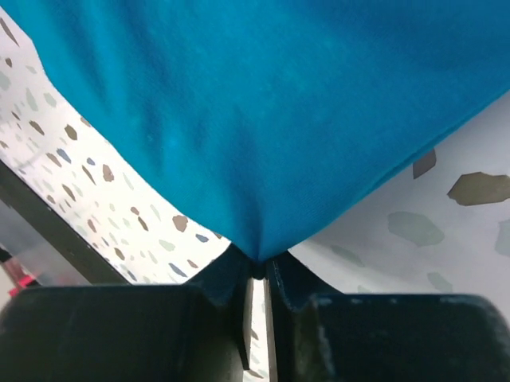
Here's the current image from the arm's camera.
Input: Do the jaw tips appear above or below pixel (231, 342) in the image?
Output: above
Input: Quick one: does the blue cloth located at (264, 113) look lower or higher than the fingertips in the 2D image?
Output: higher
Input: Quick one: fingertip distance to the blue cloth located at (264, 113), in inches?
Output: 2.4
